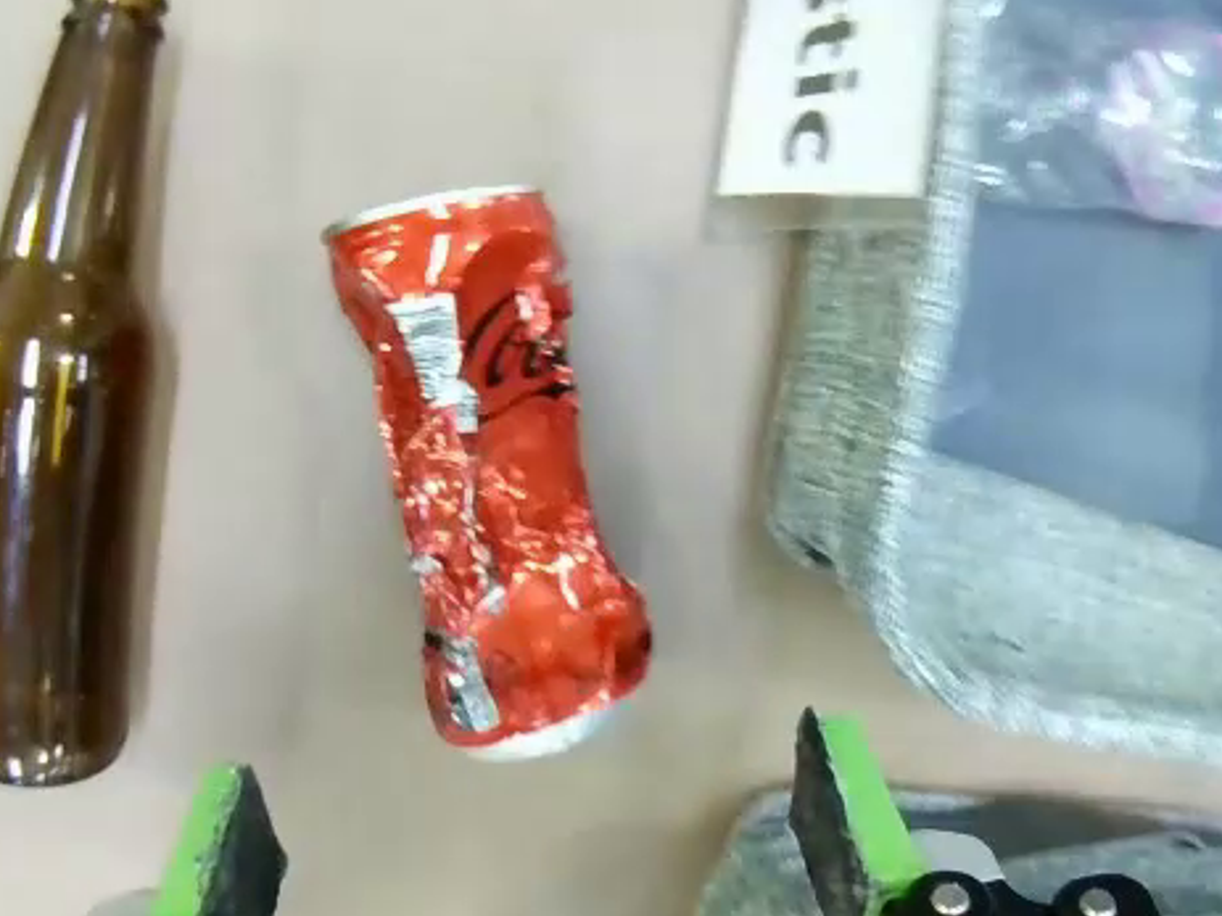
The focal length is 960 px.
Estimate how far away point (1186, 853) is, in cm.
22.9
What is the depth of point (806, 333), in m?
0.221
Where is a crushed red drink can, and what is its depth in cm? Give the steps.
Pixel: (489, 473)
Endpoints: (435, 196), (558, 753)
Size in the image = sqrt((558 - 435)^2 + (753 - 196)^2) = 570 px
True size ≈ 12.1 cm
Distance from the camera = focal length * true size / size in the image = 960 * 12.1 / 570 = 20.4 cm
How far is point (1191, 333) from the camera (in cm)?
22.6
